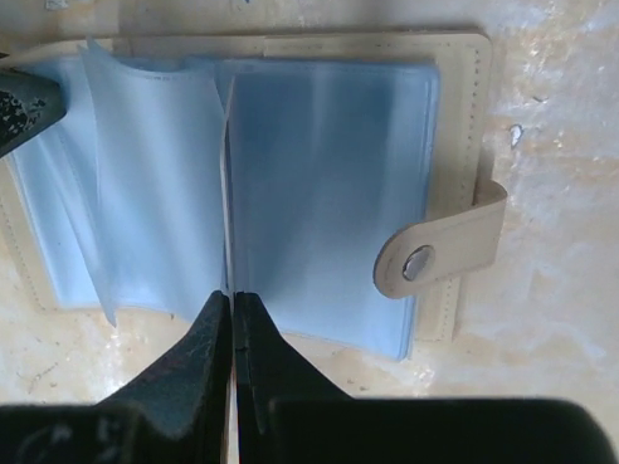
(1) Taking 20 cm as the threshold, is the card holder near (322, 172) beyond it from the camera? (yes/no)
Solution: No.
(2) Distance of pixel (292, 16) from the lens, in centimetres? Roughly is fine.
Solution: 15 cm.
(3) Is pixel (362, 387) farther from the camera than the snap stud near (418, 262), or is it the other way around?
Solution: Pixel (362, 387).
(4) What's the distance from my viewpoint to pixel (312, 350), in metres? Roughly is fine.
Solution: 0.21 m.
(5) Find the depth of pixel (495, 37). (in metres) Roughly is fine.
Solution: 0.14 m.
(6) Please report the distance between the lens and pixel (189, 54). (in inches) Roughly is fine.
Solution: 6 in.
